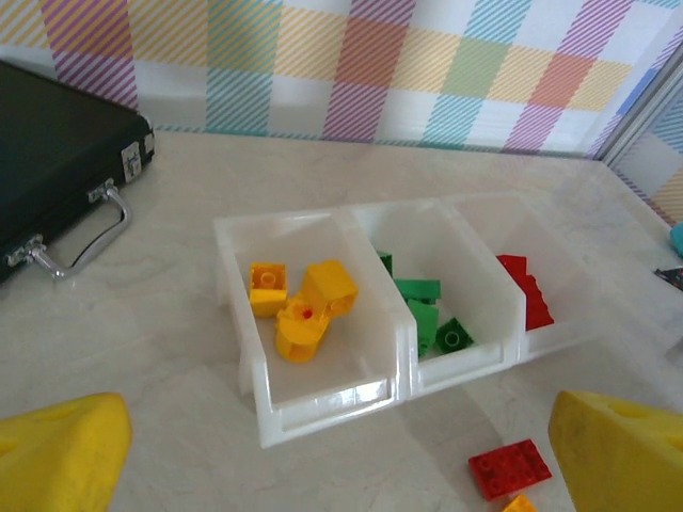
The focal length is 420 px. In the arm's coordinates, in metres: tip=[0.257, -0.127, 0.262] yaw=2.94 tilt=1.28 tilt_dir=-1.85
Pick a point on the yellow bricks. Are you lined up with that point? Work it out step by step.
Yellow bricks: at (301, 304)
Spot straight below the gripper: below the image
Error right in the image ≈ 0.019 m
Error up in the image ≈ 0.198 m
Image right, in the arm's axes = (cos(yaw), sin(yaw)) = (cos(2.94), sin(2.94)) = (-0.980, 0.200)
Image up, in the arm's axes = (-sin(yaw), cos(yaw)) = (-0.200, -0.980)
Move = error right × image right + error up × image up = 0.019 × (-0.980, 0.200) + 0.198 × (-0.200, -0.980) = (-0.058, -0.190) m
Goal = tip + move = (0.257, -0.127) + (-0.058, -0.190) = (0.199, -0.317) m
Length of the move = √((-0.058)² + (-0.190)²) = 0.199 m
Lined up (within 0.02 m)? 0.199 ≥ 0.02, so no
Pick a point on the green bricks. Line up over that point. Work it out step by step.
Green bricks: at (427, 309)
Spot straight below the gripper: below the image
Error right in the image ≈ 0.140 m
Error up in the image ≈ 0.213 m
Image right, in the arm's axes = (cos(yaw), sin(yaw)) = (cos(2.94), sin(2.94)) = (-0.980, 0.200)
Image up, in the arm's axes = (-sin(yaw), cos(yaw)) = (-0.200, -0.980)
Move = error right × image right + error up × image up = 0.140 × (-0.980, 0.200) + 0.213 × (-0.200, -0.980) = (-0.180, -0.181) m
Goal = tip + move = (0.257, -0.127) + (-0.180, -0.181) = (0.077, -0.308) m
Length of the move = √((-0.180)² + (-0.181)²) = 0.255 m
Lined up before moving (within 0.02 m)? 0.255 ≥ 0.02, so no
